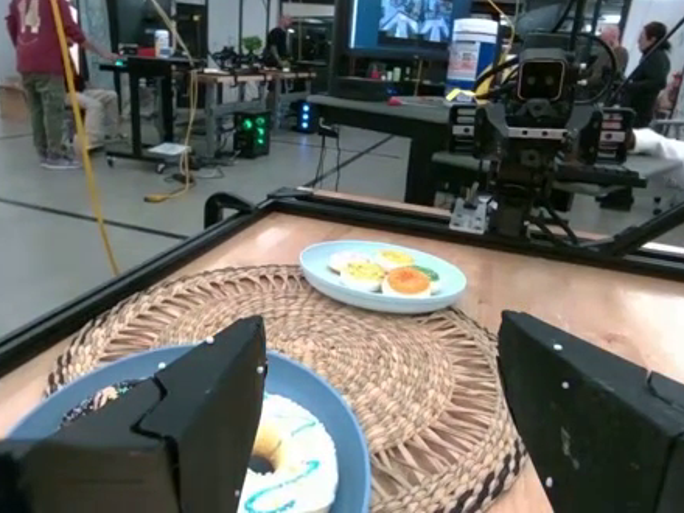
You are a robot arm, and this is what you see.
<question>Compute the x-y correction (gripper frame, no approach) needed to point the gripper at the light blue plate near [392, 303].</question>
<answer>Right 0.047 metres / down 0.170 metres</answer>
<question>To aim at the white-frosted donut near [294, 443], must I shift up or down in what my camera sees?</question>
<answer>Down</answer>
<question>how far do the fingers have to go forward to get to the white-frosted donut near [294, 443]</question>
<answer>0.116 metres</answer>
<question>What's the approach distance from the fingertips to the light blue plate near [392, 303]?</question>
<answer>0.339 metres</answer>
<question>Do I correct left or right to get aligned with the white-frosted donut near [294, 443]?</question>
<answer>Left</answer>
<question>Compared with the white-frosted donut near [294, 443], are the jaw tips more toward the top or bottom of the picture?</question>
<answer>Top</answer>
